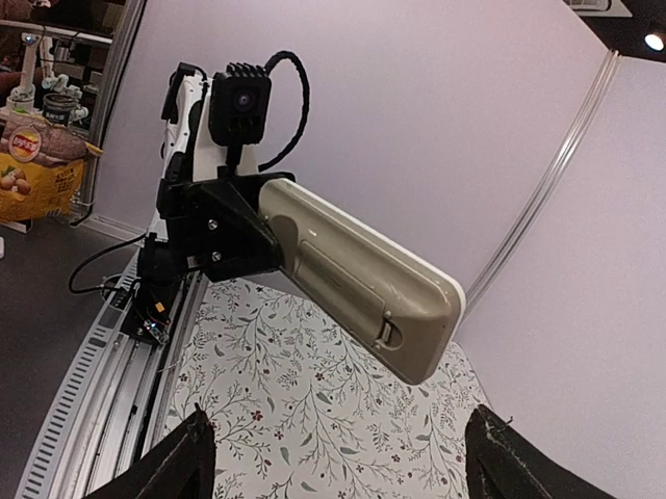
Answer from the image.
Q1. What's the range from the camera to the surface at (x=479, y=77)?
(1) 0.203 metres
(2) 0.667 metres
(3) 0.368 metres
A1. 2

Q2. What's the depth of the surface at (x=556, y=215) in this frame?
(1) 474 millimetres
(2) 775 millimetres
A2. 2

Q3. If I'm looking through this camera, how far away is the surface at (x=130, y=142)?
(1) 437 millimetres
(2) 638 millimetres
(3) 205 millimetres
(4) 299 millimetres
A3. 2

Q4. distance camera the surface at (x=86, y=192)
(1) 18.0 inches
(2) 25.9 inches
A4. 2

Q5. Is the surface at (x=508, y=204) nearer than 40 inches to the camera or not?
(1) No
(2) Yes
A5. 2

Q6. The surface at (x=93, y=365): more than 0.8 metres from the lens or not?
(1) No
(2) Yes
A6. 1

